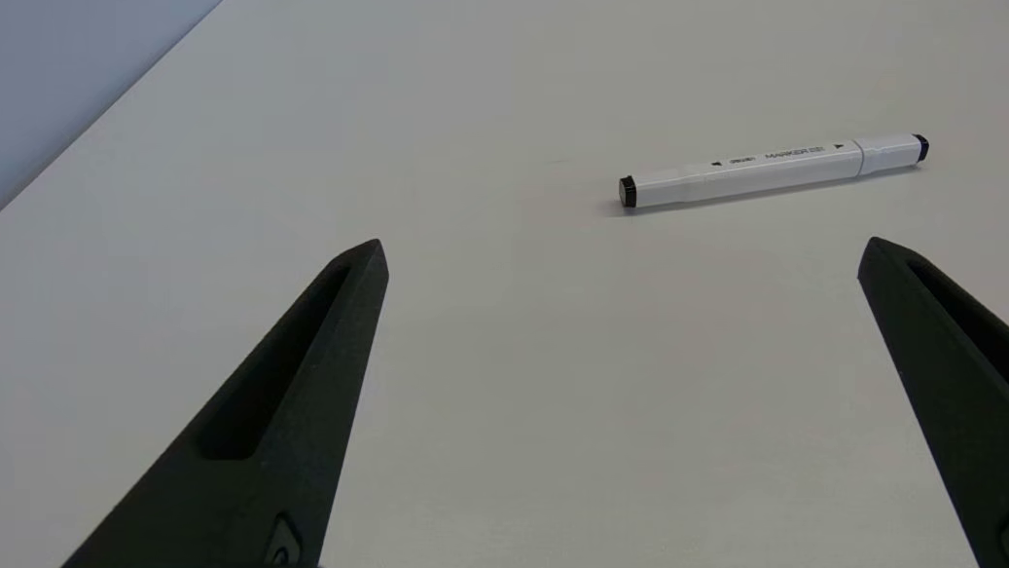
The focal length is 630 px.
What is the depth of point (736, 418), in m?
0.209
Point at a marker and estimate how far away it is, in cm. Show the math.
Position in the image: (773, 169)
Edges: (618, 194), (927, 147)
Size in the image = sqrt((927 - 618)^2 + (194 - 147)^2) = 313 px
Physical size ≈ 15.4 cm
Depth = focal length * physical size / size in the image = 630 * 15.4 / 313 = 31.0 cm
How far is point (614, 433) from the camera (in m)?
0.206
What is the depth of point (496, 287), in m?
0.260
